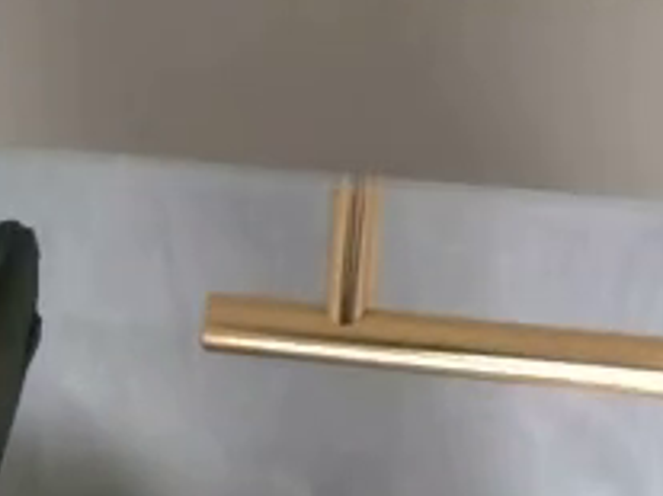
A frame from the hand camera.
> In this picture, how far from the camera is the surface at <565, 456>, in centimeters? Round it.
63
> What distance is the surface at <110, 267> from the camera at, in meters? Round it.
0.66
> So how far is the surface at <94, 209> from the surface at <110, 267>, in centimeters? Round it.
4
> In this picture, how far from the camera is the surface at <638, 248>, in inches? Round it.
24
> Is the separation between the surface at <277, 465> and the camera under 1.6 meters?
yes
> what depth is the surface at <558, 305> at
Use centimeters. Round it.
62
